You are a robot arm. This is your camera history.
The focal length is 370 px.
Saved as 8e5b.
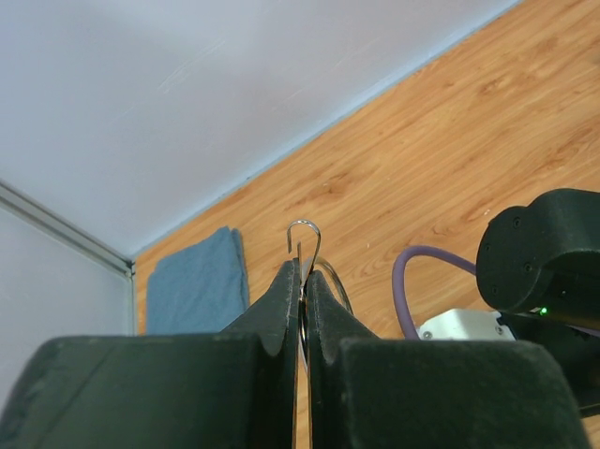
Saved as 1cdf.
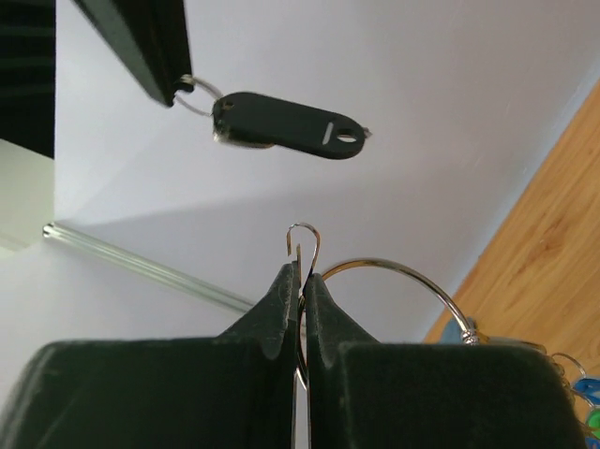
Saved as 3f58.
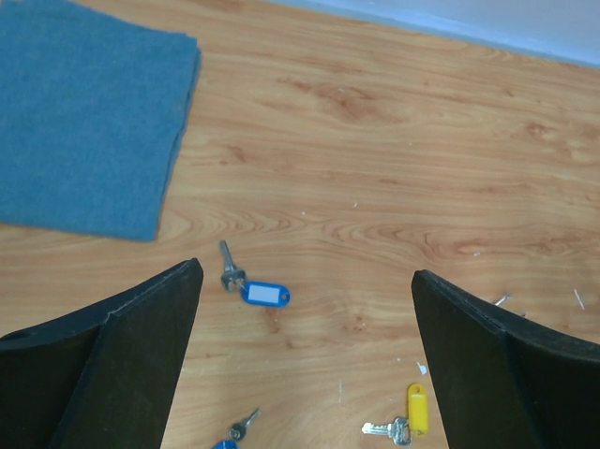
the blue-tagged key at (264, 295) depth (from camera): 36.0 cm
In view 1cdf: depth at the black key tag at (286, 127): 10.7 cm
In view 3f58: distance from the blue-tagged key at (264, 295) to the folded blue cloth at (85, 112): 25.3 cm
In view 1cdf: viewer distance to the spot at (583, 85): 57.0 cm
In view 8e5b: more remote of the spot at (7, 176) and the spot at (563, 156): the spot at (7, 176)
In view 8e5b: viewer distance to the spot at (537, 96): 55.5 cm
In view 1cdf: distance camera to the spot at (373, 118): 66.8 cm
